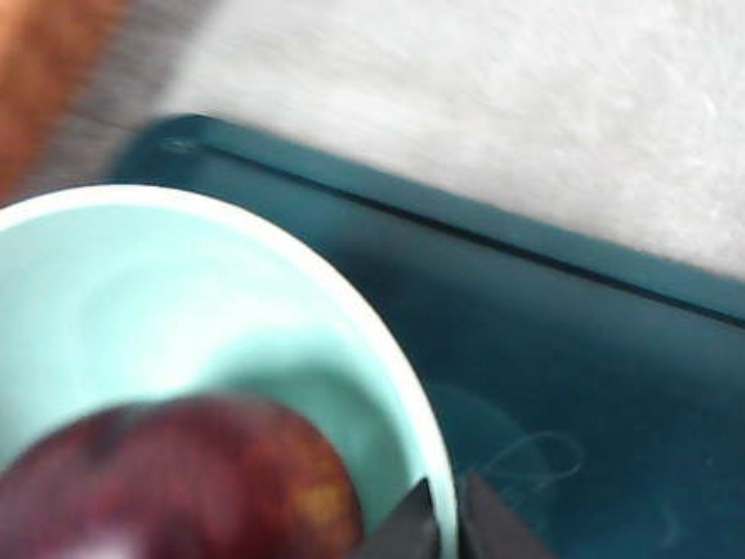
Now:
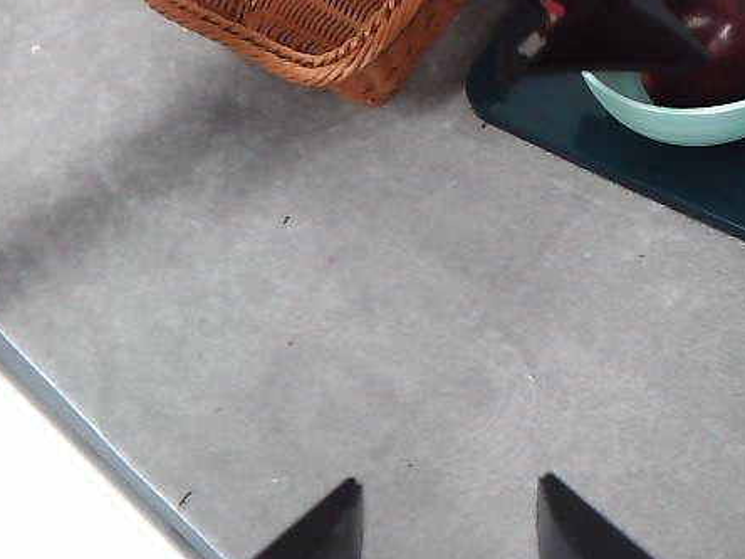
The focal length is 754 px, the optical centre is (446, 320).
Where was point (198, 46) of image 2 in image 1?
out of view
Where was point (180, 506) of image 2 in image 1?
out of view
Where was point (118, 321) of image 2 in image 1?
out of view
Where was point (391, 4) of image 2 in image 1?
out of view
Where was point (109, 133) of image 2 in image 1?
out of view
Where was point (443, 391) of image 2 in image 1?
out of view
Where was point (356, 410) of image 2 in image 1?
out of view
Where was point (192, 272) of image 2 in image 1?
out of view
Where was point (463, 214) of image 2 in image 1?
out of view
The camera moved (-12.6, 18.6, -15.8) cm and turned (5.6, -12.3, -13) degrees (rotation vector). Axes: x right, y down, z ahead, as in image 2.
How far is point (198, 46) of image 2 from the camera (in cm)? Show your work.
In image 1: out of view, so can't triangulate
Depth by eye ≈ 51.2 cm
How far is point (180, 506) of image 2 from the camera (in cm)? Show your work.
In image 1: out of view, so can't triangulate
Depth by eye ≈ 37.4 cm
